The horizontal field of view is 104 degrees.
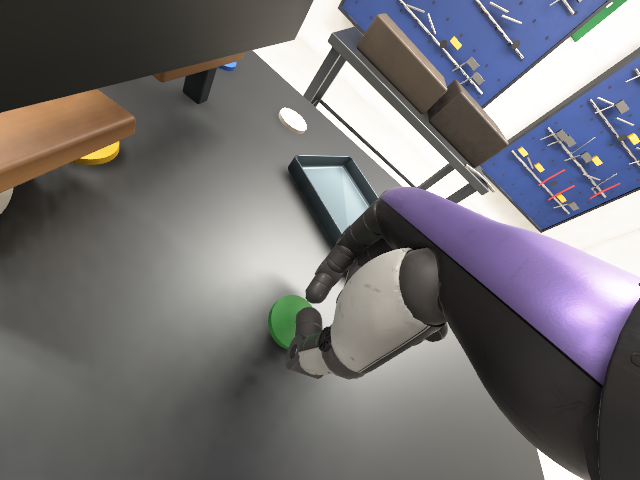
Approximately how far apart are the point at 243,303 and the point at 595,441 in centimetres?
25.4

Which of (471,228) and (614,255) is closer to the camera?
(471,228)

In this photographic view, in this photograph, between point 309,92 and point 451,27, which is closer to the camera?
point 309,92

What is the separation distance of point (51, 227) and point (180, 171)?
0.430 ft

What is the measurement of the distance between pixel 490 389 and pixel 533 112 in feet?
13.20

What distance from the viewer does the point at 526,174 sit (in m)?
3.23

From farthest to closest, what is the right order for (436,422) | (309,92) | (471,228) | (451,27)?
(451,27), (309,92), (436,422), (471,228)

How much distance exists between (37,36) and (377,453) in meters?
0.39

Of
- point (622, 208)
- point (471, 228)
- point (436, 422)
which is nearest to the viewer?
point (471, 228)

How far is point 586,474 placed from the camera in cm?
7.6

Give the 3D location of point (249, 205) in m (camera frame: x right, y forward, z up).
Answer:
(-0.095, 0.338, 0.046)

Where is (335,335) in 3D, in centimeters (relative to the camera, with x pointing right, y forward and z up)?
(1.0, 16.2, -6.1)

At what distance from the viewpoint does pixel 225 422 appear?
8.23 inches

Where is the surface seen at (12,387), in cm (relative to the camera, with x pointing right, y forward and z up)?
(-19.2, 15.7, -9.2)

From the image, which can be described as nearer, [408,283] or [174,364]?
[408,283]

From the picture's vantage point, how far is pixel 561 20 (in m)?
2.31

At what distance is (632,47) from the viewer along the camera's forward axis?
239.5 cm

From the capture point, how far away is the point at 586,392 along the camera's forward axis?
6.5 cm

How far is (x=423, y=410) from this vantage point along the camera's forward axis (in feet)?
1.10

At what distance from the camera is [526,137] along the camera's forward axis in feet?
9.75

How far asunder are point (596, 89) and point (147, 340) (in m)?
4.07

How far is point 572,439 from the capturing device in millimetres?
70

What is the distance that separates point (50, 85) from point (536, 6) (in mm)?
3671
